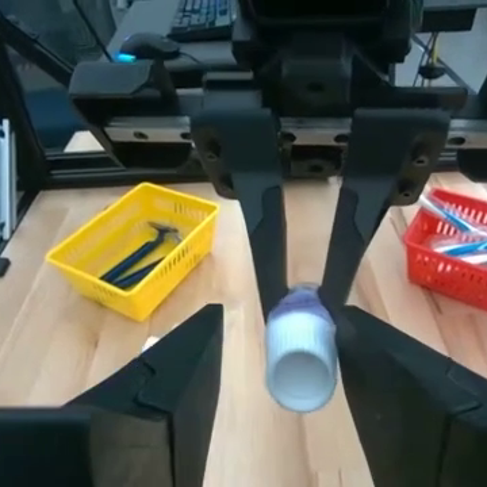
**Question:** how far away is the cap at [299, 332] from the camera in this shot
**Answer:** 9.9 centimeters

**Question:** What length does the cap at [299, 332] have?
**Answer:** 2.3 centimeters

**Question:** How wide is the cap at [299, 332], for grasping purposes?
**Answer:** 1.5 centimeters

